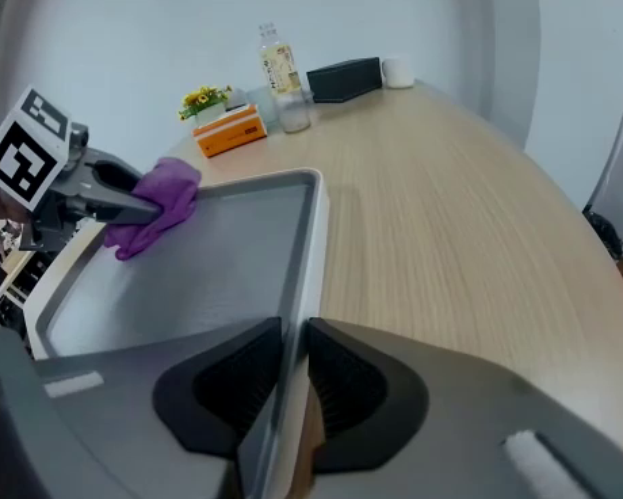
Question: What's the depth to point (275,402)?
A) 4 inches
B) 11 inches
C) 6 inches
Answer: A)

Question: I'd like the distance from the camera to point (438,267).
A) 1 inch
B) 5 inches
C) 3 inches
Answer: B)

Question: Quick one: point (389,46) nearer the lens than point (385,307)?
A) No
B) Yes
Answer: A)

Question: What depth would a depth sensor at the camera report for point (383,118)?
A) 6 inches
B) 13 inches
Answer: B)

Question: how far is point (389,46) from point (443,80) in real life
A) 18 inches
B) 9 inches
Answer: B)

